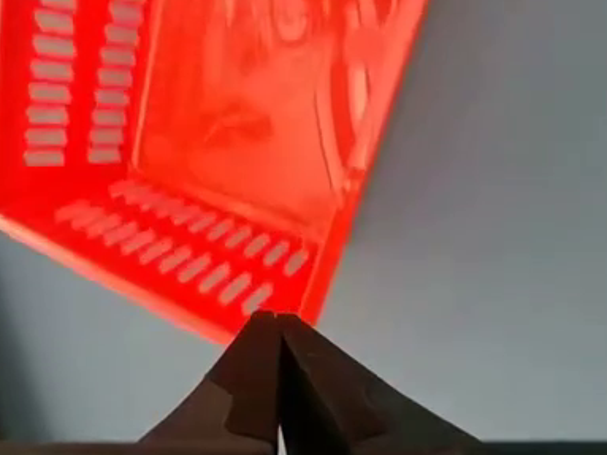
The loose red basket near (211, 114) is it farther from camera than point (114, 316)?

No

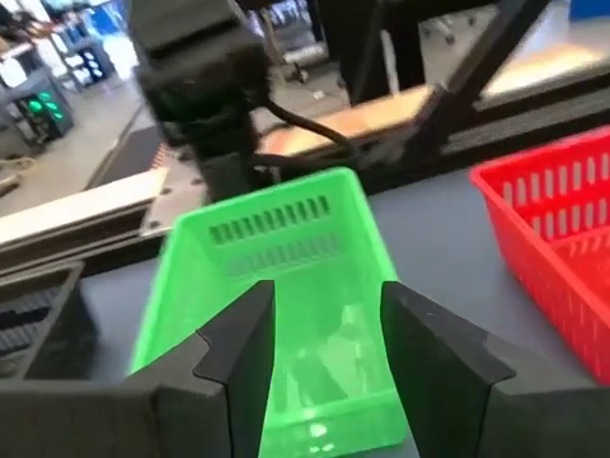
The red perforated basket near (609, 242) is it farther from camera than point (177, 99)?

No

